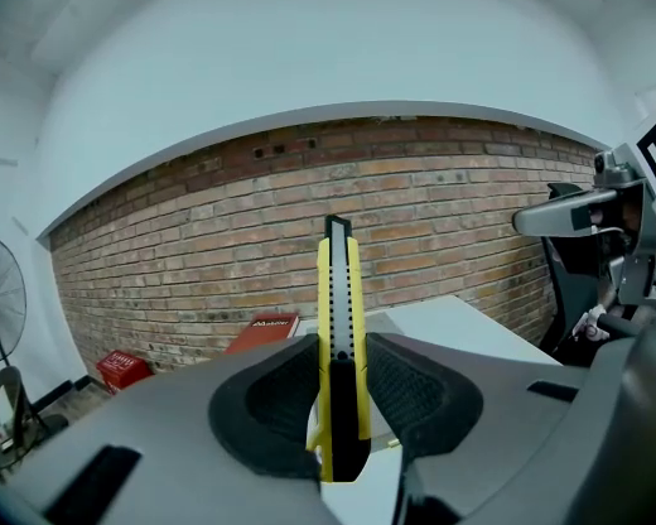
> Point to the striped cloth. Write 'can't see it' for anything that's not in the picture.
can't see it
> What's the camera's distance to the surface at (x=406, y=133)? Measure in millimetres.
~551 mm
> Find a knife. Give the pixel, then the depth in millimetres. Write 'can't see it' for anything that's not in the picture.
(x=337, y=336), 105 mm
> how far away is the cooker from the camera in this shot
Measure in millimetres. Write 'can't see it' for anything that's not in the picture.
can't see it
